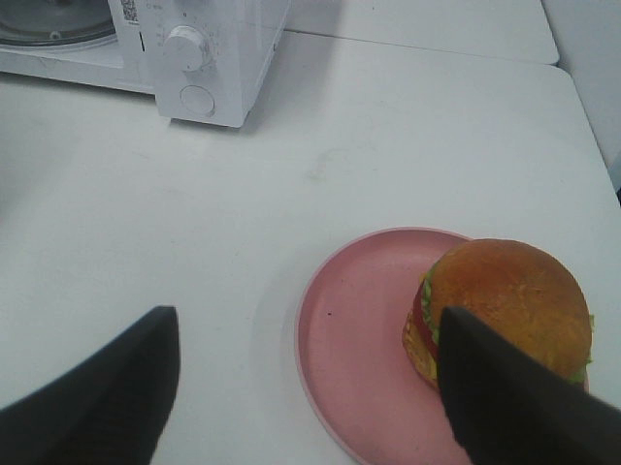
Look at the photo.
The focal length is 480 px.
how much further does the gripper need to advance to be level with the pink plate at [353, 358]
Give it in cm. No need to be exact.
About 20 centimetres
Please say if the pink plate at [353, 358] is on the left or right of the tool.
Right
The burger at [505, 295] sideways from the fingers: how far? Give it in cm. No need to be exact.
Right: 12 centimetres
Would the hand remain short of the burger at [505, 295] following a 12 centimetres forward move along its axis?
Yes
